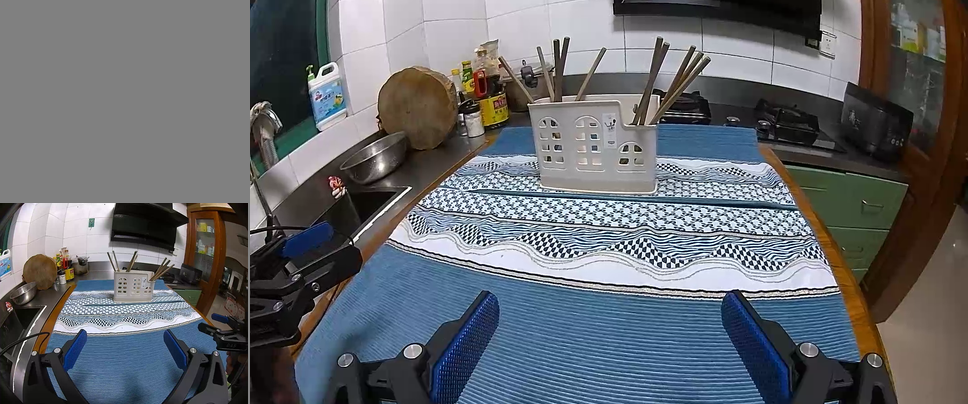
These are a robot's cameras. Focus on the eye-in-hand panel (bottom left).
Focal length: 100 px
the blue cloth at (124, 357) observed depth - 223 mm
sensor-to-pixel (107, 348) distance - 243 mm
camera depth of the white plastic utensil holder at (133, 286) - 416 mm
